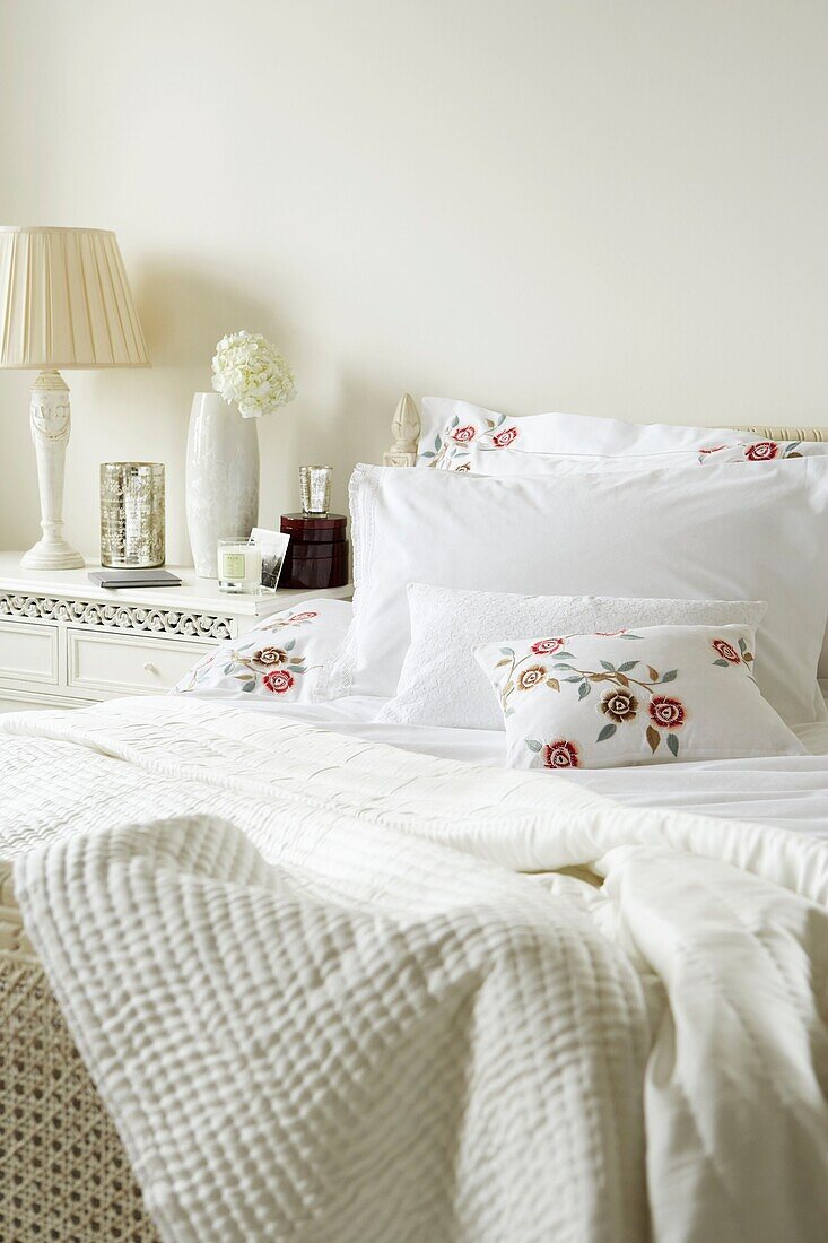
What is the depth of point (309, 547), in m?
2.924
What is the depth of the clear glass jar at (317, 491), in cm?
294.7
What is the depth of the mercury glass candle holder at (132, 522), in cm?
307.6
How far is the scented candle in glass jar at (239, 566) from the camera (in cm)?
280.9
